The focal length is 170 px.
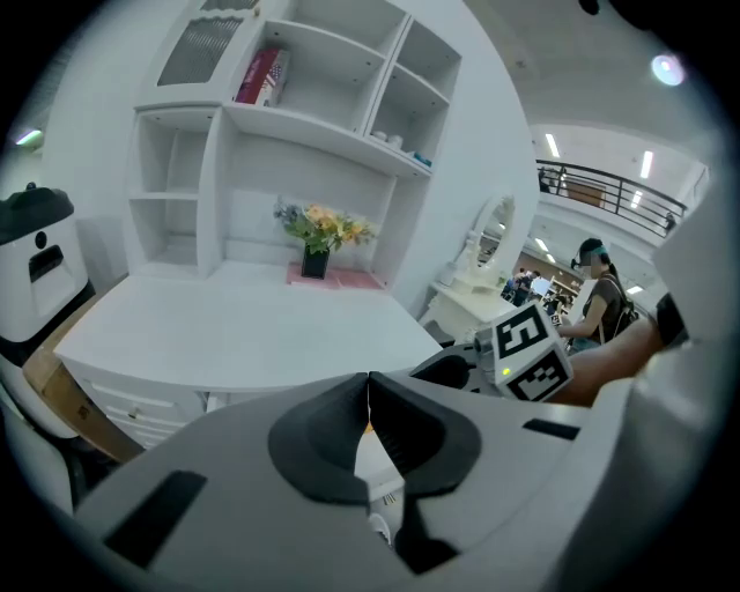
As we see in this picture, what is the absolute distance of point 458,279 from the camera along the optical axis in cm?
114.9

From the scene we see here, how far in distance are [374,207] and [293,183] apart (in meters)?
0.380

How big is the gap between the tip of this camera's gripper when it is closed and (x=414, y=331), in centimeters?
47.9

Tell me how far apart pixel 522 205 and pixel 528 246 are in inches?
141.97

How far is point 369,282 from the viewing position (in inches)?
31.39

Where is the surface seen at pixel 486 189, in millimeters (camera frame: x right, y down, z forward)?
(854, -743, 1017)

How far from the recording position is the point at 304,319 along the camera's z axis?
44.9 centimetres

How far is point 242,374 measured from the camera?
25.3 centimetres

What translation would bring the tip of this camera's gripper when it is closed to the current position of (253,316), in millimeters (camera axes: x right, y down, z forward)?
(-296, 9, 283)

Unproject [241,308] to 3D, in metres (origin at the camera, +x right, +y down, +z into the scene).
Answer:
(-0.335, 0.044, 0.401)

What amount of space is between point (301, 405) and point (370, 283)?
2.416 feet

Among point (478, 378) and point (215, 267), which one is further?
point (215, 267)

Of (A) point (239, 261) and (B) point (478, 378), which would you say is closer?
(B) point (478, 378)

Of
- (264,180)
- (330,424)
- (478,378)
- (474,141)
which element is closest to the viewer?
(330,424)

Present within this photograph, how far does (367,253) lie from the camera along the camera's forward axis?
0.891m

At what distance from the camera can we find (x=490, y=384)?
15.0 centimetres

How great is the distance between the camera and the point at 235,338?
0.314 metres

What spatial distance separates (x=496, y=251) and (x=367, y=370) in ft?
5.592

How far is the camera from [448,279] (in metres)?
1.155

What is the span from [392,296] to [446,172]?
2.567 ft

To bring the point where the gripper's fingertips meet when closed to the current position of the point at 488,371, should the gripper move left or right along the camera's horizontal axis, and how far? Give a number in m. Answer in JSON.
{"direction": "right", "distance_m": 0.126}

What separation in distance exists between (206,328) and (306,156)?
691 mm

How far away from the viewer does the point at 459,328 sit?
99.9 cm

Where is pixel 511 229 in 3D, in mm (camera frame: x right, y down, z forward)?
(1293, -560, 1269)

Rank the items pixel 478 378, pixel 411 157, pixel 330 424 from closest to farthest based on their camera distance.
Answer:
pixel 330 424
pixel 478 378
pixel 411 157

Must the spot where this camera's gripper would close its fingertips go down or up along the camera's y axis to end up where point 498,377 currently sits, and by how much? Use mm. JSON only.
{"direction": "down", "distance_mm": 25}
